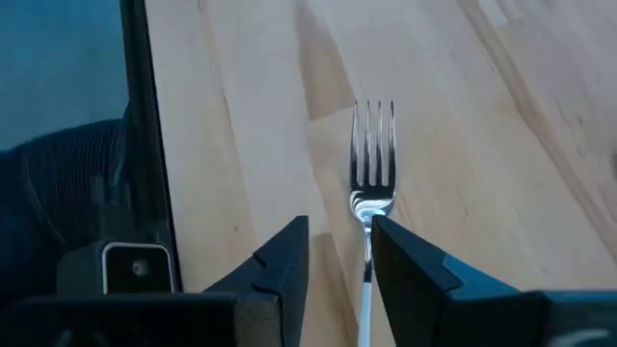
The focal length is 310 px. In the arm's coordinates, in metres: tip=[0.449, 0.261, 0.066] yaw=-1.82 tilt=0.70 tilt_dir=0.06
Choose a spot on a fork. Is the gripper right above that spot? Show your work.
Fork: pixel (372, 200)
Spot straight below the gripper: (363, 244)
Error right in the image ≈ 0.005 m
Error up in the image ≈ 0.023 m
Image right, in the arm's axes = (cos(yaw), sin(yaw)) = (cos(-1.82), sin(-1.82)) = (-0.247, -0.969)
Image up, in the arm's axes = (-sin(yaw), cos(yaw)) = (0.969, -0.247)
Move = error right * image right + error up * image up = 0.005 * (-0.247, -0.969) + 0.023 * (0.969, -0.247) = (0.021, -0.011) m
New position = tip + move = (0.449, 0.261) + (0.021, -0.011) = (0.470, 0.250) m
Distance to move = sqrt(0.021^2 + (-0.011)^2) = 0.024 m
Lined up (within 0.02 m)? 0.024 >= 0.02, so no
